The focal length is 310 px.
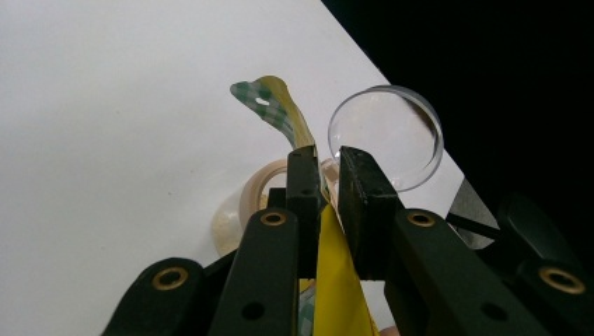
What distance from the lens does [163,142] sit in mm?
285

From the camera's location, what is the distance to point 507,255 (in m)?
0.446

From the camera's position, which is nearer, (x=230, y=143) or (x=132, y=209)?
(x=132, y=209)

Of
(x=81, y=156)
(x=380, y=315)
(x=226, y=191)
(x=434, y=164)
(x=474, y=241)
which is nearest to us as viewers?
(x=434, y=164)

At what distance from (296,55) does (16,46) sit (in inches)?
11.34

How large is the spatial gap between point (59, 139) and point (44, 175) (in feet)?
0.106

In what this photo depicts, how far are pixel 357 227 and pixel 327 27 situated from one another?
450 millimetres

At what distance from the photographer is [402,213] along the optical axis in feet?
0.251

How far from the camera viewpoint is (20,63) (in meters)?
0.249

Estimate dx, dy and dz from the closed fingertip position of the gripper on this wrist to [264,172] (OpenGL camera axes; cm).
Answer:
(-3.4, -0.1, -10.8)

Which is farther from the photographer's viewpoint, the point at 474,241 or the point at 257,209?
the point at 474,241

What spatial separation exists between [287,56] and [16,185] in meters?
0.311

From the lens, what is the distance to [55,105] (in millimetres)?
251

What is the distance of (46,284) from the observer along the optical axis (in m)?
0.211

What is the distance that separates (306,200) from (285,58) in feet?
1.162

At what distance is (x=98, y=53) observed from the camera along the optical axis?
284 millimetres

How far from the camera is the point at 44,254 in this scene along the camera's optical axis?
215 mm

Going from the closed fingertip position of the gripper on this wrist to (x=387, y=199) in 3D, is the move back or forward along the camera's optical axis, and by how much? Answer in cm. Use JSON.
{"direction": "back", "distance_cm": 3.3}

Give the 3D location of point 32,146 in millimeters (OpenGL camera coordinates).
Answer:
(-205, 17, -234)

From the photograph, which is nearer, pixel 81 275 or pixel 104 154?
pixel 81 275

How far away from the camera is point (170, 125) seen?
29.3 centimetres

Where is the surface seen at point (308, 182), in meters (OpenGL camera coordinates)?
(0.003, -0.004, -0.088)

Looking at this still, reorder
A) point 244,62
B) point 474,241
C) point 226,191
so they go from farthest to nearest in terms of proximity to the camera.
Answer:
point 474,241 > point 244,62 > point 226,191

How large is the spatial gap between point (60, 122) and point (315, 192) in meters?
0.263

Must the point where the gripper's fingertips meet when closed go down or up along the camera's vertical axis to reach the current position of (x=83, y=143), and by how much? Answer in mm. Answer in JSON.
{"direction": "up", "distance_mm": 23}

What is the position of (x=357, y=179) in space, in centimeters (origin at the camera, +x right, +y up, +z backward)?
(1.8, -0.3, -8.8)

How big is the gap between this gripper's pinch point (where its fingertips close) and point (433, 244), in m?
0.053
